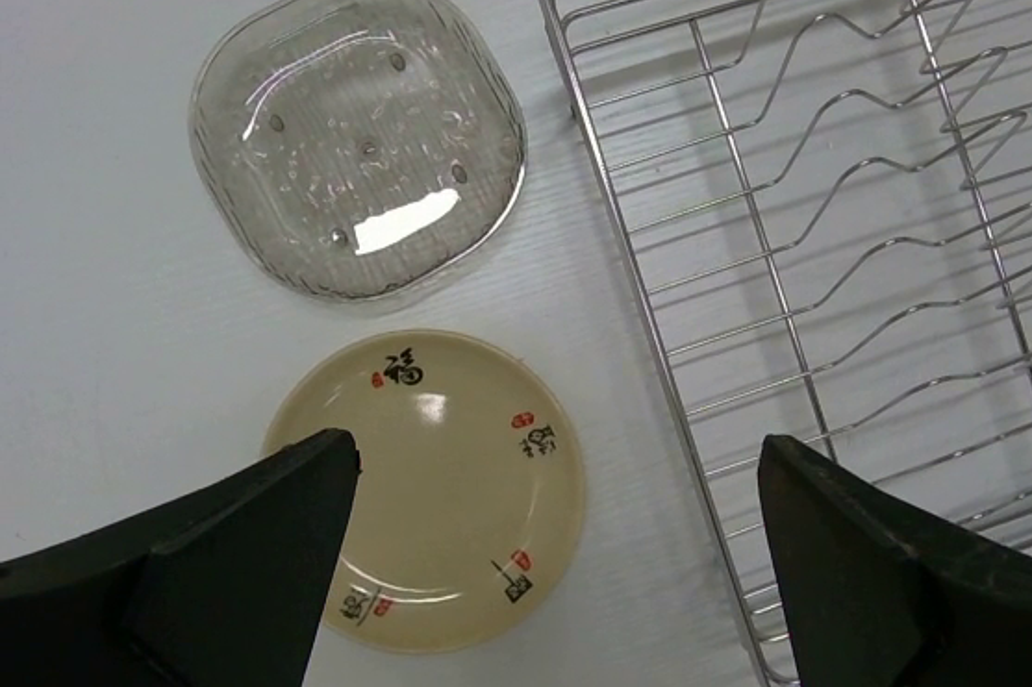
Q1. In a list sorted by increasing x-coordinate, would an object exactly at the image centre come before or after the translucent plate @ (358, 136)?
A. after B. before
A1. A

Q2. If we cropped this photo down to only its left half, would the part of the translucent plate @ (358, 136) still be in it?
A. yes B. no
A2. A

